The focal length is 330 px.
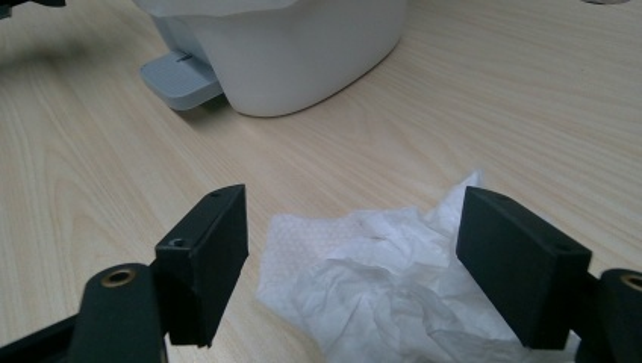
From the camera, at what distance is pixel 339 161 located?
0.203 m

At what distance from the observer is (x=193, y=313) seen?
2.68 inches

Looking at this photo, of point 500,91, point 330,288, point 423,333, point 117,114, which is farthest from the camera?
point 117,114

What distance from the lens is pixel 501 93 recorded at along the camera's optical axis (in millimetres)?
227

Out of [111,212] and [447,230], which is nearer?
[447,230]

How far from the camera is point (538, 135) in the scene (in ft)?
0.654

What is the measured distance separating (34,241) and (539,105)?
1.059 feet

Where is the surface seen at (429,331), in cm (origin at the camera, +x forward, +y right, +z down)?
(13.1, 4.3, 6.0)

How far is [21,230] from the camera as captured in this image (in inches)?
7.68

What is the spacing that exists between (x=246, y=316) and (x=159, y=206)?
0.299 ft

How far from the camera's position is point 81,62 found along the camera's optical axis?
324 mm

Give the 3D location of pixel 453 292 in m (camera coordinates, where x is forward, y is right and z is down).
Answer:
(0.142, 0.058, 0.048)

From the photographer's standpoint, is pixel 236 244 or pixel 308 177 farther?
pixel 308 177

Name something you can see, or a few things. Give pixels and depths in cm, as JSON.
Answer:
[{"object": "tissue", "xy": [379, 279], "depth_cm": 15.3}]

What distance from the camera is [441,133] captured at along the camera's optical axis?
20.9cm

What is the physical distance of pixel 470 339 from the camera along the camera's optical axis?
12.8 cm

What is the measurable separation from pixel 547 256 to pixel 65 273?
0.213 m

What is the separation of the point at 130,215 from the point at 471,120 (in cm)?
22.0
